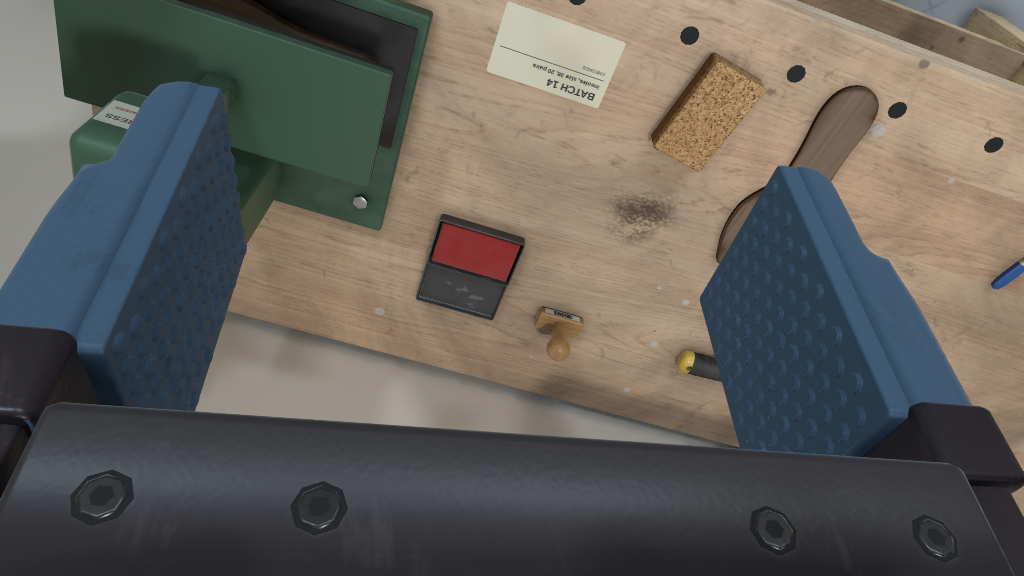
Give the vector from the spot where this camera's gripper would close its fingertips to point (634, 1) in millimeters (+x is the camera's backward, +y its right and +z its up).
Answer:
(-543, 122, 265)

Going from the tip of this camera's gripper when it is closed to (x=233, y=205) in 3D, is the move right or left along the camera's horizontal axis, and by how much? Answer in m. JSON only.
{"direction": "left", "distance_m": 0.047}

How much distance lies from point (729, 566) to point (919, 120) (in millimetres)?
811

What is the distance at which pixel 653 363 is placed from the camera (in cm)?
99.0

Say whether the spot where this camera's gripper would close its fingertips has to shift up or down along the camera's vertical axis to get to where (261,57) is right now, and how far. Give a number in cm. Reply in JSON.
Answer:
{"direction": "up", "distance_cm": 18.8}

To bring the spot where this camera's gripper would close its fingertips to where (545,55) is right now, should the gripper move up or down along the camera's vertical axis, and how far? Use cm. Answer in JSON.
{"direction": "up", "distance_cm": 22.6}

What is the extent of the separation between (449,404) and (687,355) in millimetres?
346

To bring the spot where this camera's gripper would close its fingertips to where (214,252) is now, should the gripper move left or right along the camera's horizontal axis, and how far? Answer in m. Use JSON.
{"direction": "left", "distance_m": 0.047}

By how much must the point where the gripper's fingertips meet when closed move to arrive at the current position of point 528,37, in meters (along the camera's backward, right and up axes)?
(-0.572, 0.019, 0.240)

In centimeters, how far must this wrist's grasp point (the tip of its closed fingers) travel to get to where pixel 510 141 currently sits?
66.6

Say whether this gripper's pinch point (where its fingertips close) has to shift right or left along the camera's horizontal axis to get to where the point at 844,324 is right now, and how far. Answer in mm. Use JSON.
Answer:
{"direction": "right", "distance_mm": 51}

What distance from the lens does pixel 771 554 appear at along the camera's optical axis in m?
0.066

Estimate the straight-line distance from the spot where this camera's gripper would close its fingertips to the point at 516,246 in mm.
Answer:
726

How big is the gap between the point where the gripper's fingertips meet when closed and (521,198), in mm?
702

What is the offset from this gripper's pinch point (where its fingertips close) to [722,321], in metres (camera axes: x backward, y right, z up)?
(-0.009, 0.045, -0.022)

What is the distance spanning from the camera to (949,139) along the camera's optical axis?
74.3 cm

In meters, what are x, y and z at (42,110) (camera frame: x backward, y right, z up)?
(-1.201, -0.818, 0.309)

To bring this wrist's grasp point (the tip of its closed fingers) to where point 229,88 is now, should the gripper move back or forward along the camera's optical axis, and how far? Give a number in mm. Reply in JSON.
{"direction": "forward", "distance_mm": 479}

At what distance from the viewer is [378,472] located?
0.064 metres

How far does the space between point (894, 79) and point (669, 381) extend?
1.615 ft
